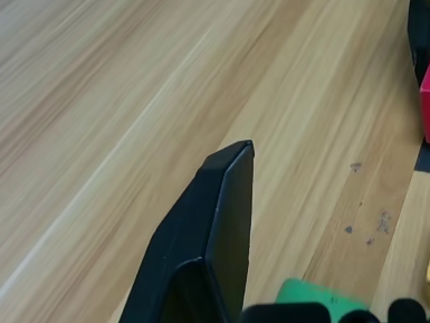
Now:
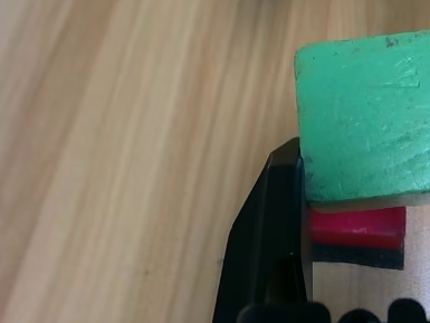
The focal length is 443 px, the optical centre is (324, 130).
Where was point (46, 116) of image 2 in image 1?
[245, 73]
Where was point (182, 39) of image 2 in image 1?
[346, 33]
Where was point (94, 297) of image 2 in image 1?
[258, 179]
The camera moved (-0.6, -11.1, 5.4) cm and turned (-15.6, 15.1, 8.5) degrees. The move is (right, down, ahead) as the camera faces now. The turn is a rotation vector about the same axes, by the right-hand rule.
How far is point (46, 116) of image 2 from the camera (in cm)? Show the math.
Same point in image 1: (245, 73)
Lens distortion: small
Without the rotation = (245, 73) rotated by (15.6, -15.1, -8.5) degrees = (84, -45)
Parallax in y = -45 - 116 = -161 px
Pixels from centre = -45 - 130 = -175 px
Depth = (focal length * move down - pixels from centre * move ahead) / parallax = (443 * (-11.1) - (-175) * 5.4) / (-161) = (-4917.3 - (-945)) / (-161) = -3972.3 / (-161) = 24.7 cm
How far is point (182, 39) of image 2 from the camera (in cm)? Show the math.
Same point in image 1: (346, 33)
Lens distortion: small
Without the rotation = (346, 33) rotated by (15.6, -15.1, -8.5) degrees = (197, -103)
Parallax in y = -103 - 39 = -142 px
Pixels from centre = -103 - 130 = -233 px
Depth = (focal length * move down - pixels from centre * move ahead) / parallax = (443 * (-11.1) - (-233) * 5.4) / (-142) = (-4917.3 - (-1258.2)) / (-142) = -3659.1 / (-142) = 25.8 cm
